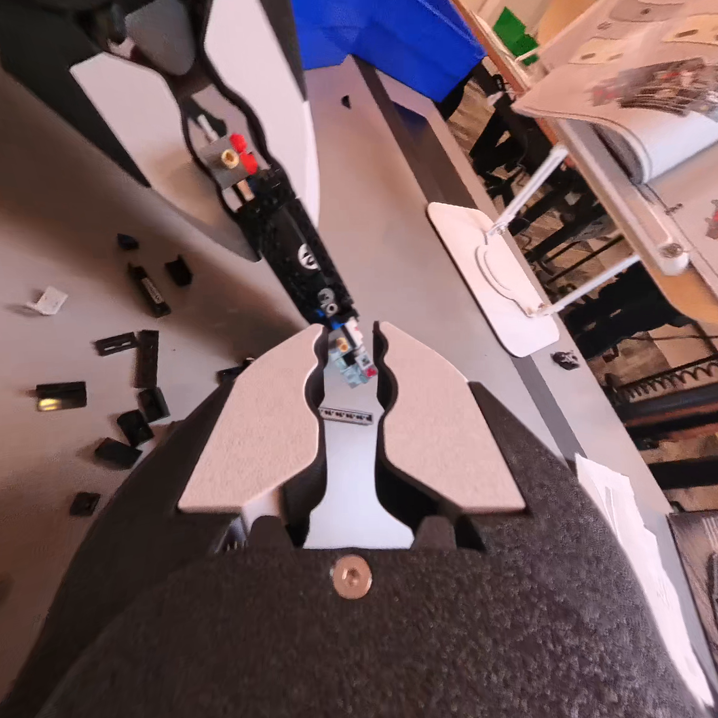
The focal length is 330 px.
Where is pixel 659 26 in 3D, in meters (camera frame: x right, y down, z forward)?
(0.242, -0.268, 0.258)

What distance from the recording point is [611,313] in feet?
6.645

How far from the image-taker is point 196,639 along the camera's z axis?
4.4 centimetres

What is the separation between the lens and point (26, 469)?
5.07 inches

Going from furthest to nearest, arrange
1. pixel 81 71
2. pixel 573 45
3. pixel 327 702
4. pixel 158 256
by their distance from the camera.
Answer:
pixel 573 45
pixel 158 256
pixel 81 71
pixel 327 702

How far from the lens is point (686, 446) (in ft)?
8.972

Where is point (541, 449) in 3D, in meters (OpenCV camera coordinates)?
(0.042, 0.020, 0.076)

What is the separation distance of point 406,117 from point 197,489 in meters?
0.617

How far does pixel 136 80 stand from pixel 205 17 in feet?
0.111

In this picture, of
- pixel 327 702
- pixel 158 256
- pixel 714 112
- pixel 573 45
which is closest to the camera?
pixel 327 702

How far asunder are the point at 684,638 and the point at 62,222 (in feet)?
1.871

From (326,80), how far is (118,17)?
1.286ft

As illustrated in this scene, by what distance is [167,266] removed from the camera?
190mm

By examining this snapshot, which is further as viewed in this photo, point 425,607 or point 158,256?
point 158,256

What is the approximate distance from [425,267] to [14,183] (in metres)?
0.318

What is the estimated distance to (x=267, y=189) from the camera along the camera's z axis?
13.6 cm

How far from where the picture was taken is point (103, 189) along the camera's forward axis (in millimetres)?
191

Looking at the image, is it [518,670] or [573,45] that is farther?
[573,45]

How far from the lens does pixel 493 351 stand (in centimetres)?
35.8

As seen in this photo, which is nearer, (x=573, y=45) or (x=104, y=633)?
(x=104, y=633)

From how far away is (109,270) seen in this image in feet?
0.575

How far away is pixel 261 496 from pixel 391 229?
0.335 m

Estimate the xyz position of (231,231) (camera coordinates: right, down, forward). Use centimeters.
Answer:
(-6.1, -6.1, 15.2)
